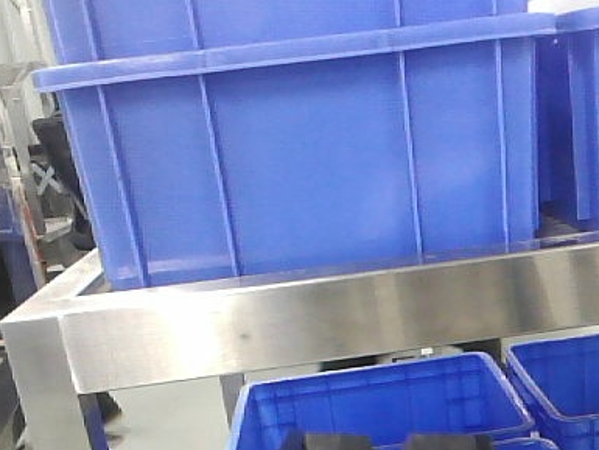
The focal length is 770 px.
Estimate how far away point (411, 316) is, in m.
0.527
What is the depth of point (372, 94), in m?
0.533
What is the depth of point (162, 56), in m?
0.506
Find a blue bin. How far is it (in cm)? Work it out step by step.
Location: (339, 150)
Opposite edges: (83, 180), (533, 129)
Apparent size = √((533 − 83)² + (180 − 129)²) = 453 px
Actual size ≈ 32.1 cm
Distance from the camera = focal length × actual size ÷ apparent size = 770 × 32.1 ÷ 453 = 54.6 cm
